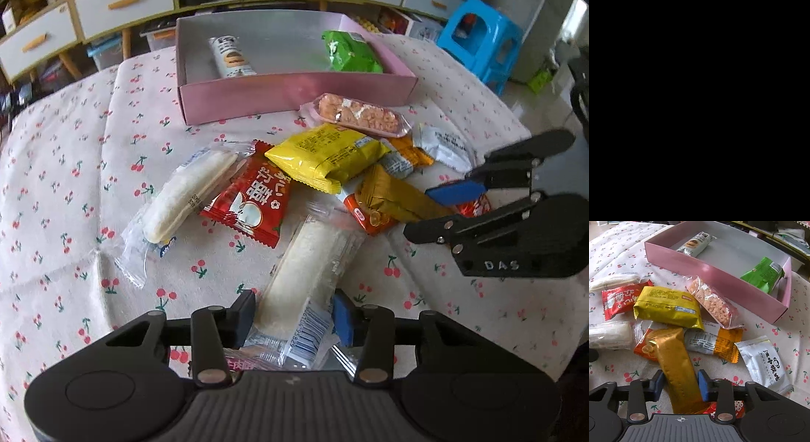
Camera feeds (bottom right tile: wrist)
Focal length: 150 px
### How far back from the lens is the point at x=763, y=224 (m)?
Close to 0.699 metres.

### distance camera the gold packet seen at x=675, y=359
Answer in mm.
The camera is 130 millimetres from the gold packet seen at x=675, y=359.

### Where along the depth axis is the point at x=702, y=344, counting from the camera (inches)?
The camera is 6.7 inches from the point at x=702, y=344.

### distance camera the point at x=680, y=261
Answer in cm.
That's 21.0 centimetres.

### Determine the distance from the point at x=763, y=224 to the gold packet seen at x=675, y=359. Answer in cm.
Just about 100.1 centimetres.

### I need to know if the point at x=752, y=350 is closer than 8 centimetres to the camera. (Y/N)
N

